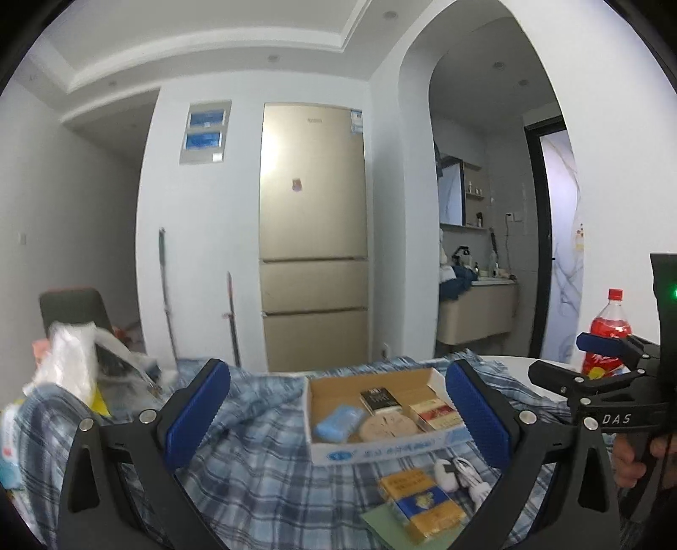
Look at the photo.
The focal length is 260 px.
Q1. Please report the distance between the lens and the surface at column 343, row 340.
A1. 129.0 cm

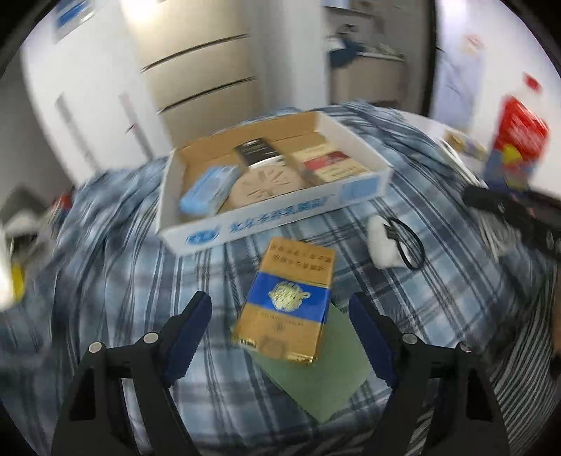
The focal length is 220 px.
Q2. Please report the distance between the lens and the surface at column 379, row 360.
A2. 6.8 cm

